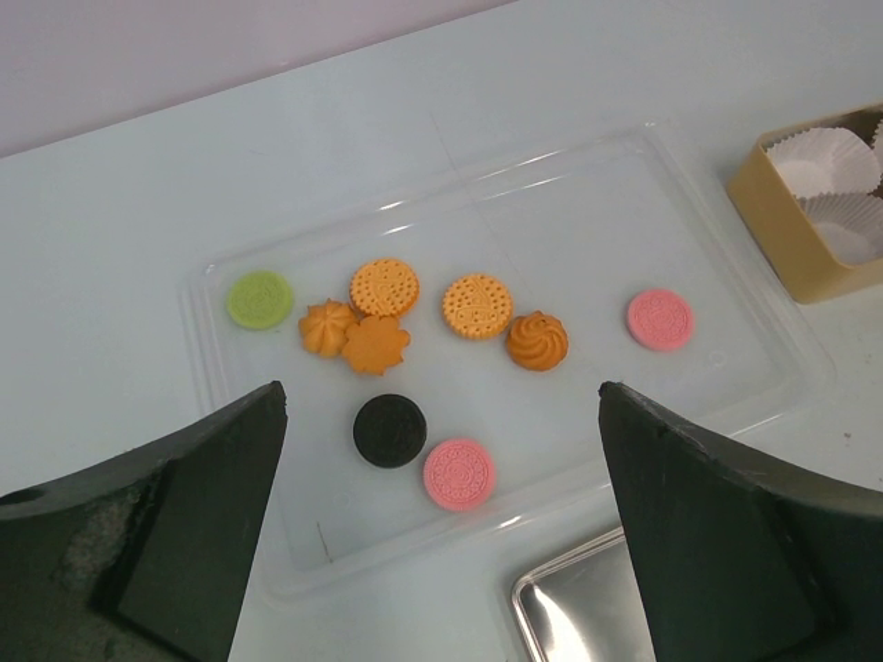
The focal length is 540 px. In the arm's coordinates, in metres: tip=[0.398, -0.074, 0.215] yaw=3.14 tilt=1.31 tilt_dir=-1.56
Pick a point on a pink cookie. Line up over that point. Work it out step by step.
Pink cookie: at (458, 469)
Going straight down, the gripper lands at: (456, 498)
Gap right in the picture ≈ 0.002 m
Gap up in the picture ≈ 0.017 m
Picture right, in the arm's axes = (cos(yaw), sin(yaw)) = (cos(3.14), sin(3.14)) = (-1.000, 0.002)
Picture up, in the arm's axes = (-sin(yaw), cos(yaw)) = (-0.002, -1.000)
Move = gap right × picture right + gap up × picture up = 0.002 × (-1.000, 0.002) + 0.017 × (-0.002, -1.000) = (-0.002, -0.017) m
New position = tip + move = (0.398, -0.074) + (-0.002, -0.017) = (0.396, -0.091) m
Length of the move = √((-0.002)² + (-0.017)²) = 0.017 m
Already lined up (within 0.02 m)? 0.017 < 0.02, so yes
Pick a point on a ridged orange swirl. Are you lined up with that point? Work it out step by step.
Ridged orange swirl: at (538, 337)
Going straight down, the gripper lands at: (456, 498)
Gap right in the picture ≈ 0.056 m
Gap up in the picture ≈ 0.101 m
Picture right, in the arm's axes = (cos(yaw), sin(yaw)) = (cos(3.14), sin(3.14)) = (-1.000, 0.002)
Picture up, in the arm's axes = (-sin(yaw), cos(yaw)) = (-0.002, -1.000)
Move = gap right × picture right + gap up × picture up = 0.056 × (-1.000, 0.002) + 0.101 × (-0.002, -1.000) = (-0.056, -0.101) m
New position = tip + move = (0.398, -0.074) + (-0.056, -0.101) = (0.342, -0.175) m
Length of the move = √((-0.056)² + (-0.101)²) = 0.115 m
Lined up (within 0.02 m)? 0.115 ≥ 0.02, so no
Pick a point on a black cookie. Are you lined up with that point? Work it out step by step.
Black cookie: at (391, 424)
Going straight down, the gripper lands at: (456, 498)
Gap right in the picture ≈ -0.040 m
Gap up in the picture ≈ 0.044 m
Picture right, in the arm's axes = (cos(yaw), sin(yaw)) = (cos(3.14), sin(3.14)) = (-1.000, 0.002)
Picture up, in the arm's axes = (-sin(yaw), cos(yaw)) = (-0.002, -1.000)
Move = gap right × picture right + gap up × picture up = -0.040 × (-1.000, 0.002) + 0.044 × (-0.002, -1.000) = (0.040, -0.044) m
New position = tip + move = (0.398, -0.074) + (0.040, -0.044) = (0.438, -0.118) m
Length of the move = √(0.040² + (-0.044)²) = 0.059 m
Lined up (within 0.02 m)? 0.059 ≥ 0.02, so no
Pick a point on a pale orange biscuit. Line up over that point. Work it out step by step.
Pale orange biscuit: at (476, 306)
Going straight down, the gripper lands at: (456, 498)
Gap right in the picture ≈ 0.016 m
Gap up in the picture ≈ 0.125 m
Picture right, in the arm's axes = (cos(yaw), sin(yaw)) = (cos(3.14), sin(3.14)) = (-1.000, 0.002)
Picture up, in the arm's axes = (-sin(yaw), cos(yaw)) = (-0.002, -1.000)
Move = gap right × picture right + gap up × picture up = 0.016 × (-1.000, 0.002) + 0.125 × (-0.002, -1.000) = (-0.016, -0.125) m
New position = tip + move = (0.398, -0.074) + (-0.016, -0.125) = (0.382, -0.199) m
Length of the move = √((-0.016)² + (-0.125)²) = 0.126 m
Already lined up (within 0.02 m)? 0.126 ≥ 0.02, so no
